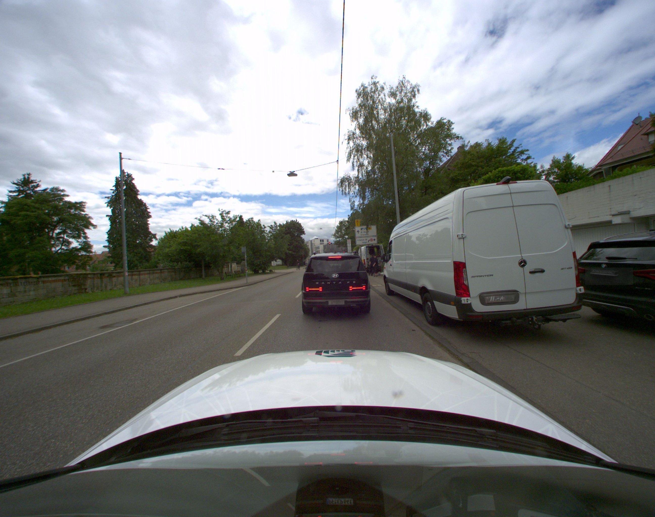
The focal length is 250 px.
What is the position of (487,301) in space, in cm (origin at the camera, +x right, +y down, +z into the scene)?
(248, 70, 391)

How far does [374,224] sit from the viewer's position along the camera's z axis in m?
25.4

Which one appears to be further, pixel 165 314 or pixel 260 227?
pixel 260 227

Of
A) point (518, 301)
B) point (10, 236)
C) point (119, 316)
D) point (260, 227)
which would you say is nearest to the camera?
point (518, 301)

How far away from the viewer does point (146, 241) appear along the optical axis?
45698 millimetres

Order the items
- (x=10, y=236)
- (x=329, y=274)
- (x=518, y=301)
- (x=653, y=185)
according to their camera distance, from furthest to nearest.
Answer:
(x=10, y=236)
(x=653, y=185)
(x=329, y=274)
(x=518, y=301)

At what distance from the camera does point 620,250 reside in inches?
189

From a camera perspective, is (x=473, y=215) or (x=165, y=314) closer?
(x=473, y=215)

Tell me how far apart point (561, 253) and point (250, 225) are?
102 feet

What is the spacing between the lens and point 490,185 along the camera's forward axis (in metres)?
4.04

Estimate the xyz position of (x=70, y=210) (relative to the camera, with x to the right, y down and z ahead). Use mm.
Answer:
(-42912, -7527, 40130)

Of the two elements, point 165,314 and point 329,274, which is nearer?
point 329,274

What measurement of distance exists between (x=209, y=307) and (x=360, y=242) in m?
16.0

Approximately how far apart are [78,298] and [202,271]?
12206 mm

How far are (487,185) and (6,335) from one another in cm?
1184

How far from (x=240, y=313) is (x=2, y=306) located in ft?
42.0

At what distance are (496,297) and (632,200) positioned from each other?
7.91m

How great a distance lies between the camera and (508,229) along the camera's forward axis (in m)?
3.94

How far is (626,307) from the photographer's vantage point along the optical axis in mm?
3899

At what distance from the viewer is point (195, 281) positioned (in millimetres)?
23618

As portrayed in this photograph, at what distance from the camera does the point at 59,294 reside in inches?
535

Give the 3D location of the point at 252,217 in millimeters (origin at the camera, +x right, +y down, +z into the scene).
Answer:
(-10206, -4969, 31369)

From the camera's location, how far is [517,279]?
3.88m
